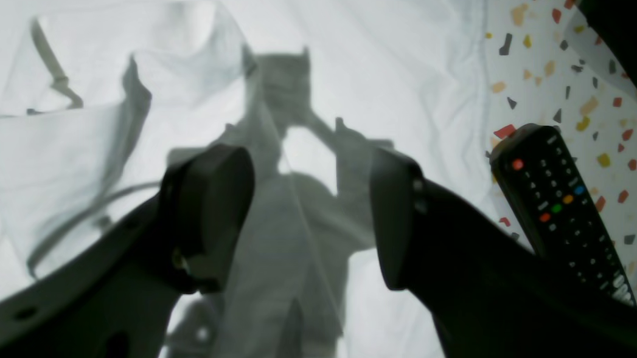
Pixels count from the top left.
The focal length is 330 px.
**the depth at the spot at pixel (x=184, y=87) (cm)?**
17.0

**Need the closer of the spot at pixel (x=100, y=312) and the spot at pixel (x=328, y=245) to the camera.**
spot at pixel (x=100, y=312)

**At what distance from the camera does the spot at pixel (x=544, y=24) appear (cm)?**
23.2

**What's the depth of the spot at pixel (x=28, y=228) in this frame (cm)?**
15.0

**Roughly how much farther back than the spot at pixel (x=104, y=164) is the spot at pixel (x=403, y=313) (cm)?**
6.1

